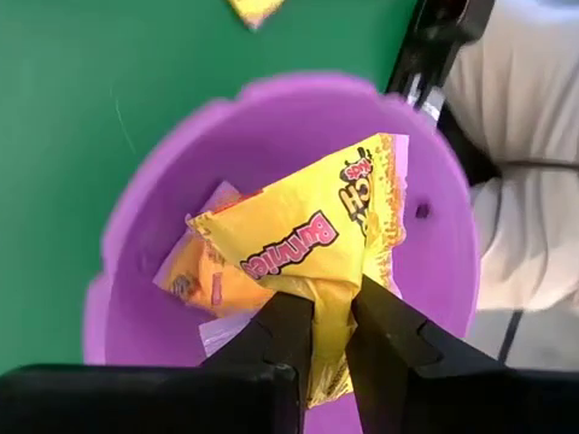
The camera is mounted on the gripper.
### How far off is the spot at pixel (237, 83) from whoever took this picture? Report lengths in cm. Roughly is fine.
26 cm

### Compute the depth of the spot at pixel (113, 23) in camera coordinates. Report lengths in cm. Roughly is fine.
22 cm

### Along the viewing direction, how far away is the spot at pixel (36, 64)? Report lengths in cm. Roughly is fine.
21 cm

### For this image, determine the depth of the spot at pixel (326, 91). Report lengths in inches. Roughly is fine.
6 in

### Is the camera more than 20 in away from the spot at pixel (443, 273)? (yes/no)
No

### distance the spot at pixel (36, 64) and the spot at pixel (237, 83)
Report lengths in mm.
114 mm

